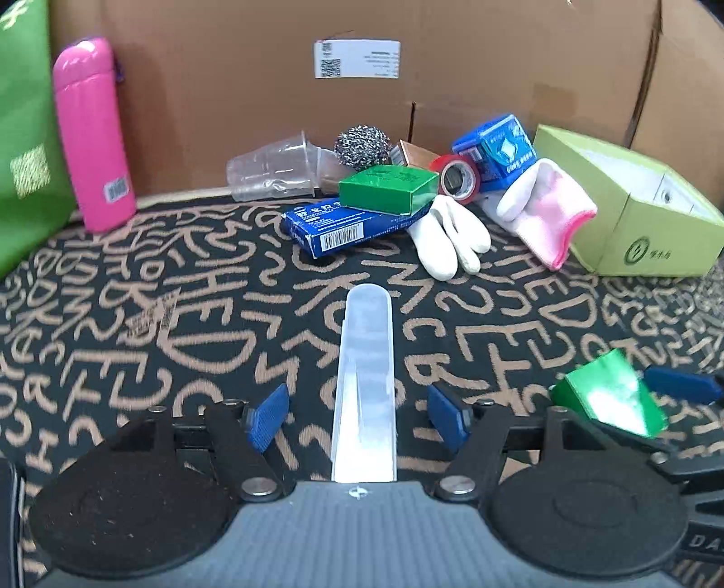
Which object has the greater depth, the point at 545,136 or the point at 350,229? the point at 545,136
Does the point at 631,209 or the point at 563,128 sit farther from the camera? the point at 563,128
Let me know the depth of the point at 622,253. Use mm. about 231 millimeters
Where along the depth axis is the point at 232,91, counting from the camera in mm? about 257 millimeters
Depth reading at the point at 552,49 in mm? about 238 millimeters
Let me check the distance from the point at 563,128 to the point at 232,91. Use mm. about 374 millimeters
